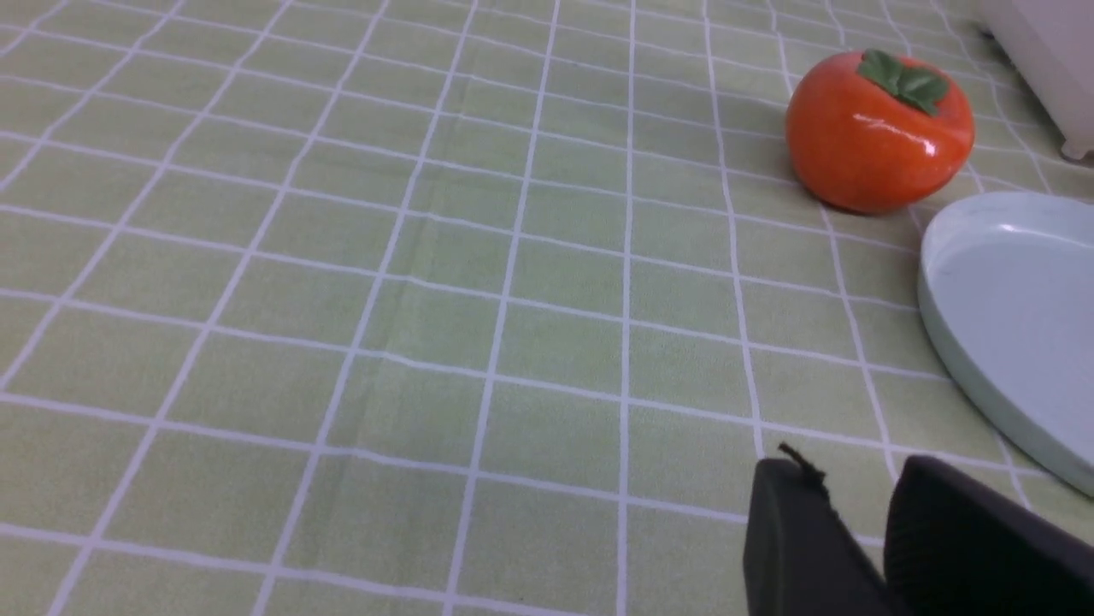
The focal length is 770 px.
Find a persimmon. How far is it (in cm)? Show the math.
Pixel: (876, 133)
Opposite edges: (787, 109), (967, 158)
Size in the image = sqrt((967 - 787)**2 + (158 - 109)**2) = 187 px
Actual size ~ 7.6 cm
Depth = focal length * actual size / size in the image = 770 * 7.6 / 187 = 31.3 cm
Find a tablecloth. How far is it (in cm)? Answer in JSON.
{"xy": [342, 299], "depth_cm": 26.1}
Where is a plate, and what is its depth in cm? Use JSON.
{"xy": [1018, 299], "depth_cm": 31.9}
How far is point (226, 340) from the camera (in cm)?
24.0
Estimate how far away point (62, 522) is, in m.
0.190
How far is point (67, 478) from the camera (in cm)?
19.9
